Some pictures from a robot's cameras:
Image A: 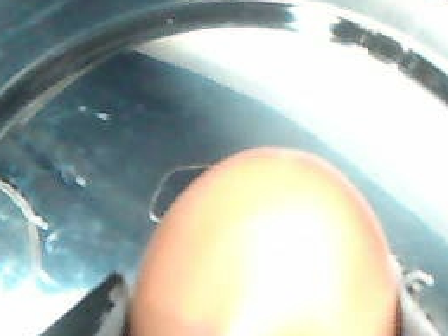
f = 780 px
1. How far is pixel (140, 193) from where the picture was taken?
About 0.166 m.
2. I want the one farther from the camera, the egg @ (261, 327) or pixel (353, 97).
Pixel (353, 97).
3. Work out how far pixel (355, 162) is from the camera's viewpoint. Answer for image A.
About 0.164 m.
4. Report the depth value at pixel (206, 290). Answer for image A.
About 0.115 m.
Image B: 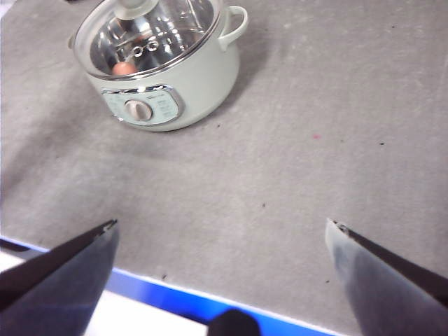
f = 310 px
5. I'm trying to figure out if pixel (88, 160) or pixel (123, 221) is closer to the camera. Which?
Pixel (123, 221).
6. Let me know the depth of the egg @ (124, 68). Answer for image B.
About 0.527 m.
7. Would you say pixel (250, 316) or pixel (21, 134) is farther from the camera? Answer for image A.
Pixel (21, 134).
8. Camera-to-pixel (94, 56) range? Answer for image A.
About 0.165 m.
